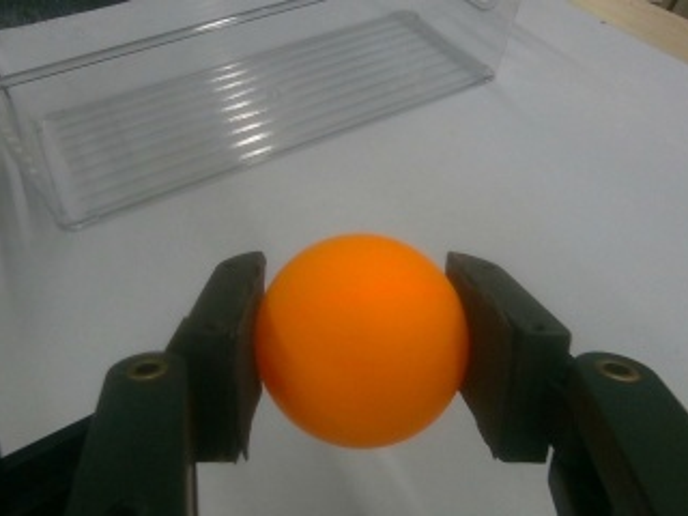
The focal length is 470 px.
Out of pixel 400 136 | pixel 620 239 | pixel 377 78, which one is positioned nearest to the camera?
pixel 620 239

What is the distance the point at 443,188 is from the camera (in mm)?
226

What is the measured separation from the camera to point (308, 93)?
264 millimetres

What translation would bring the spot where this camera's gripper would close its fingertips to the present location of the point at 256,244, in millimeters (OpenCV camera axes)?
(-39, -13, 89)

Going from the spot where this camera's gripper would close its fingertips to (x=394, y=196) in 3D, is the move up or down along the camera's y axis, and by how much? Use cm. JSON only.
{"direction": "up", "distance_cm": 3.5}

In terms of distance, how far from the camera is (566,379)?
0.231ft

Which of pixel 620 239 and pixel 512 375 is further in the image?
pixel 620 239

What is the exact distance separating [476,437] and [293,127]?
0.17 m

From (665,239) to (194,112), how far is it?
0.777 feet

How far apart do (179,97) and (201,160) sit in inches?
2.17

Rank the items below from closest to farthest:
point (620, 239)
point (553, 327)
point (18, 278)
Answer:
point (553, 327) → point (18, 278) → point (620, 239)

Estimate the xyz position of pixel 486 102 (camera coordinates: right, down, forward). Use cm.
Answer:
(8.0, -8.7, 26.7)

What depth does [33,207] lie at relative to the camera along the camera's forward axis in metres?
0.21

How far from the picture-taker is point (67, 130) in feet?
0.79

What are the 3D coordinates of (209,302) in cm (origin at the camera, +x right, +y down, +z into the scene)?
(-2.3, 0.7, 7.8)

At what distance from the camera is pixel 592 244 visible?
210 millimetres

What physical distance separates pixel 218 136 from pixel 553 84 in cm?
19.5

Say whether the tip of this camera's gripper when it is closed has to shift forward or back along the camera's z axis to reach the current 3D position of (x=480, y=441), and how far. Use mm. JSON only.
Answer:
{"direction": "forward", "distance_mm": 45}

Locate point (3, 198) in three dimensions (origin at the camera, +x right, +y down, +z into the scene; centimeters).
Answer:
(-16.3, -2.8, 21.2)

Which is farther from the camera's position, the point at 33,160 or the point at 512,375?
the point at 33,160

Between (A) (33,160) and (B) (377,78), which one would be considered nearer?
(A) (33,160)

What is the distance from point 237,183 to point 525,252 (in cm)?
13.5

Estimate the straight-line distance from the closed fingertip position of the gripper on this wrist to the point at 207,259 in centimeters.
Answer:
10.3

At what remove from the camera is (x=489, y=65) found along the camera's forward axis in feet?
0.90

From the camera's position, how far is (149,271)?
191 mm

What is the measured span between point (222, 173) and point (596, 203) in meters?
0.18

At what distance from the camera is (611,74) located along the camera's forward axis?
0.945ft
